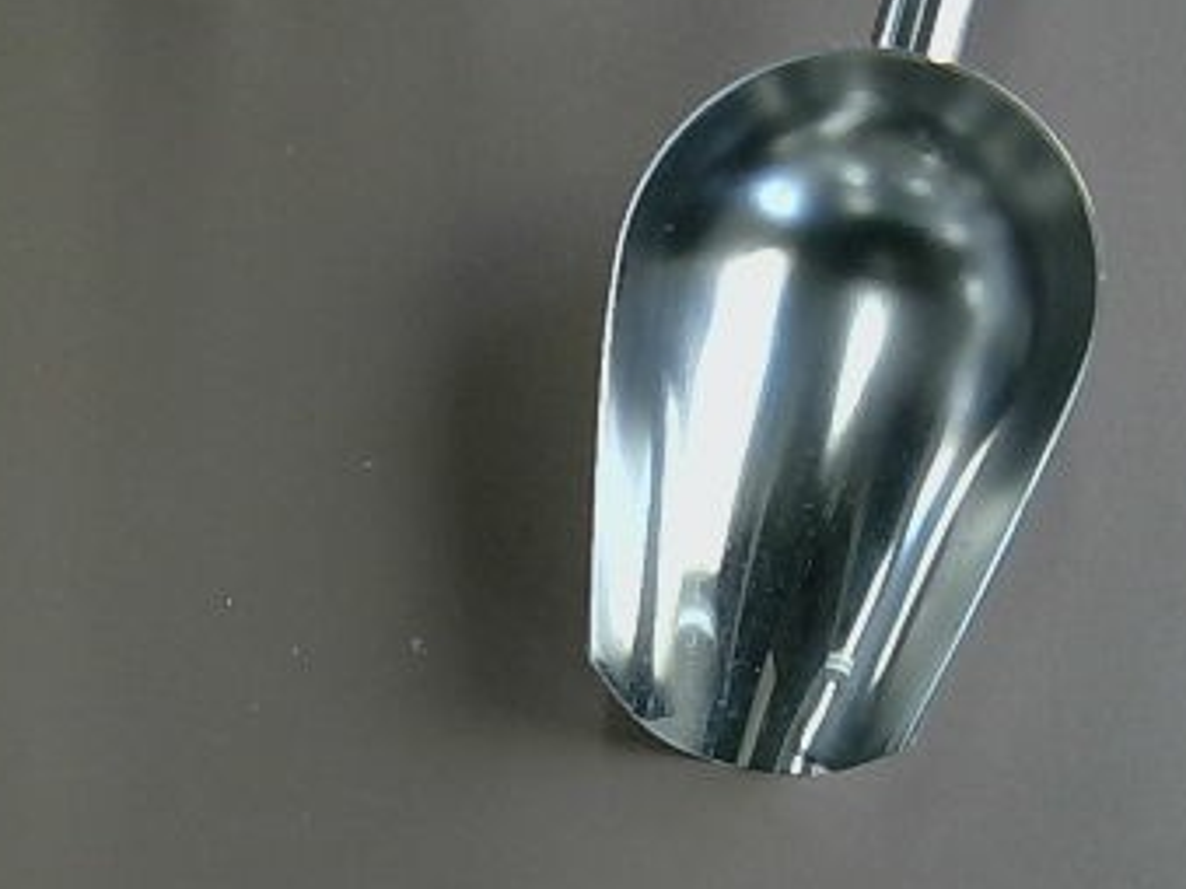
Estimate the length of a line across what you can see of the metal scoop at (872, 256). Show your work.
Real size ≈ 9.5 cm
Edge pixels: (623, 232), (1097, 279)
Apparent size = sqrt((1097 - 623)^2 + (279 - 232)^2) = 476 px
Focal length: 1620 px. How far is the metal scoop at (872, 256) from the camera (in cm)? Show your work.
Depth = focal length * real size / apparent size = 1620 * 9.5 / 476 = 32.3 cm
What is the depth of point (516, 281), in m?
0.370
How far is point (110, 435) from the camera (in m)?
0.369
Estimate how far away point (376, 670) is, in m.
0.358
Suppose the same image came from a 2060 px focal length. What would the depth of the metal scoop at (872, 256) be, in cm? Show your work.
Depth = focal length * real size / apparent size = 2060 * 9.5 / 476 = 41.1 cm
